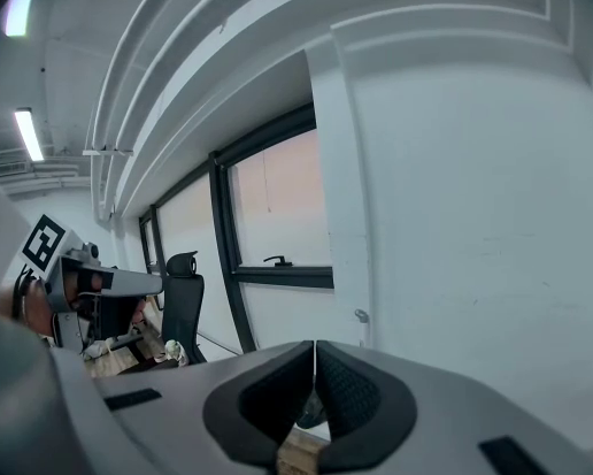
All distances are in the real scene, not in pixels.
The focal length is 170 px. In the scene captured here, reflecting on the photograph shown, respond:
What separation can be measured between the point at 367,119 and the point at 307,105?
50.5 cm

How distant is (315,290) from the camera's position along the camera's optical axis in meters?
0.91

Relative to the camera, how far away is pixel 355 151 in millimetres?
428

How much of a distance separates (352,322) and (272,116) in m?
1.08

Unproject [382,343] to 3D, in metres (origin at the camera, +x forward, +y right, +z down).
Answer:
(0.460, 0.275, 0.341)

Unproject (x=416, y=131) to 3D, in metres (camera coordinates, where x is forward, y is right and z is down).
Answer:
(0.369, 0.311, -0.293)

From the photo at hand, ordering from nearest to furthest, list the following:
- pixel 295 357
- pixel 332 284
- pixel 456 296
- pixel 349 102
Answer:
pixel 295 357 → pixel 456 296 → pixel 349 102 → pixel 332 284

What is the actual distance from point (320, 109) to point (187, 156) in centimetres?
114.0

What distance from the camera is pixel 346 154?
442mm

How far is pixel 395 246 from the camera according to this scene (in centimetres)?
42.9

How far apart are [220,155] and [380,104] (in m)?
1.09

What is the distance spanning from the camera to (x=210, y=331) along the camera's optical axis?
5.591 ft

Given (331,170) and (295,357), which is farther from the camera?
(331,170)

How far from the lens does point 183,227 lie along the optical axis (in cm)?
170.5

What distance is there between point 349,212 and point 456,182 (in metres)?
0.29

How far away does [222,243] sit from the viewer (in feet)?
3.93

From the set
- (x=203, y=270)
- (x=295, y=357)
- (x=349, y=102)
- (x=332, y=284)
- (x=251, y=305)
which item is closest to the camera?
(x=295, y=357)

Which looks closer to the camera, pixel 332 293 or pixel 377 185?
pixel 377 185

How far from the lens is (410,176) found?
1.288 feet

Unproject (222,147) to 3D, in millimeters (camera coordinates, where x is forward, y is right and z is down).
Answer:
(1155, -534, -645)

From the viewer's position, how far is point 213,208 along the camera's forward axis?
1.21 metres

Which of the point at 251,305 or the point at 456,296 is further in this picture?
the point at 251,305

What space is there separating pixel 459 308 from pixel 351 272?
33.3 centimetres
